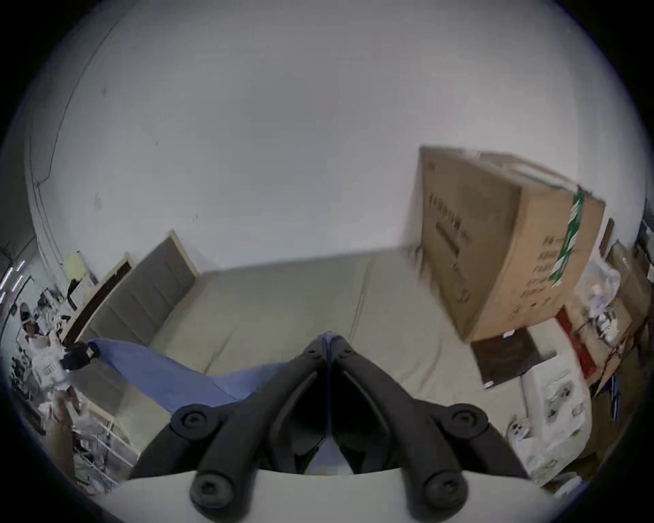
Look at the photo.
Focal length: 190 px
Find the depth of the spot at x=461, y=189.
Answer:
Close to 0.445 meters.
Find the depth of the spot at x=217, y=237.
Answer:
Close to 1.048 meters.
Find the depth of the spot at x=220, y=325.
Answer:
Close to 0.766 meters.
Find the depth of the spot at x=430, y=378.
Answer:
Close to 0.434 meters.
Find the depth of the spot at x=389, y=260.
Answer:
Close to 0.903 meters.
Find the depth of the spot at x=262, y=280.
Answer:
Close to 0.987 meters.
